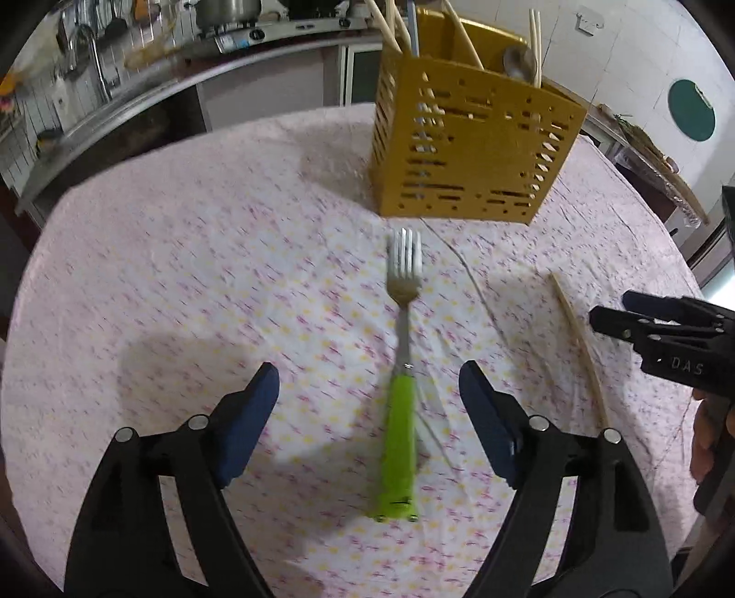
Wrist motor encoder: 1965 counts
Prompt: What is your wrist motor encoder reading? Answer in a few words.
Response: 1965 counts

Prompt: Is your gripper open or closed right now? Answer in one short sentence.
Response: My gripper is open.

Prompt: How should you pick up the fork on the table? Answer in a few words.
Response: By the handle, avoiding the tines.

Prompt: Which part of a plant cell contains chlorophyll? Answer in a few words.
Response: The chloroplasts

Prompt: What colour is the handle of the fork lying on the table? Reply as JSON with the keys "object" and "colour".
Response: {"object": "fork handle", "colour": "green"}

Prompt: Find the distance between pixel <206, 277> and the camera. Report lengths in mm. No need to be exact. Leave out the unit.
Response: 176

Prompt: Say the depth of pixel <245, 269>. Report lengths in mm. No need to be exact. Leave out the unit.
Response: 182

